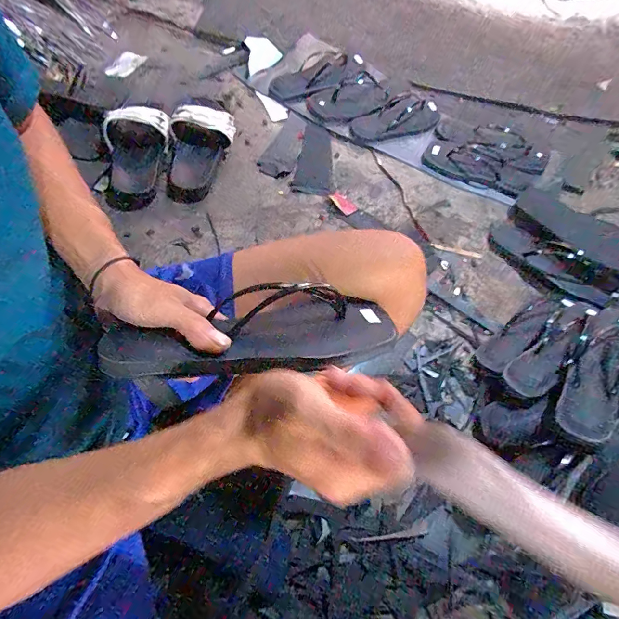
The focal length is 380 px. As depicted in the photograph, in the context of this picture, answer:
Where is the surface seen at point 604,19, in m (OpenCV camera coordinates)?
(0.949, -0.932, 1.229)

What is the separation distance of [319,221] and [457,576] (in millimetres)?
591

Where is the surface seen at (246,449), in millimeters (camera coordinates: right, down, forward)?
(-37, 83, 225)

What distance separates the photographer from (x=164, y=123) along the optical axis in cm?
73.6

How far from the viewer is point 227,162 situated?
2.539ft

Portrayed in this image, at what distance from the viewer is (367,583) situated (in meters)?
0.466

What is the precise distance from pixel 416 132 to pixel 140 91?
632mm

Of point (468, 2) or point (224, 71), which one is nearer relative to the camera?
point (224, 71)

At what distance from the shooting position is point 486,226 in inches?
31.22

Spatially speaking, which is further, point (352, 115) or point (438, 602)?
point (352, 115)

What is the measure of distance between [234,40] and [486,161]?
2.170ft

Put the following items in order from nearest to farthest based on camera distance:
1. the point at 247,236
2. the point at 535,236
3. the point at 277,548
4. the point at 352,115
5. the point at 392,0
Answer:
the point at 277,548, the point at 247,236, the point at 535,236, the point at 352,115, the point at 392,0

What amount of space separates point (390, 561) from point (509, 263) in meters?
0.575

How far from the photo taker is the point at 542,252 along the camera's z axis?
2.441ft

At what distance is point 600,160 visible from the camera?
36.06 inches

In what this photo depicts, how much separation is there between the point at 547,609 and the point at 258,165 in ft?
2.736

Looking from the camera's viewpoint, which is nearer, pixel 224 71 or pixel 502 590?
pixel 502 590

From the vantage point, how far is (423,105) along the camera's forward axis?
2.929 ft

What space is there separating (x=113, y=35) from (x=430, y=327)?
98.8 cm

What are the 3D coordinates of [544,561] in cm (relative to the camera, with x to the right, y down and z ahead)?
(30.1, 32.3, 48.9)

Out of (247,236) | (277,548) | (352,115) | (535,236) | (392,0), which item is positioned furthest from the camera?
(392,0)

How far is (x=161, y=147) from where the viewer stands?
0.732 metres

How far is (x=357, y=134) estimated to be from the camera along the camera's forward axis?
86.0cm
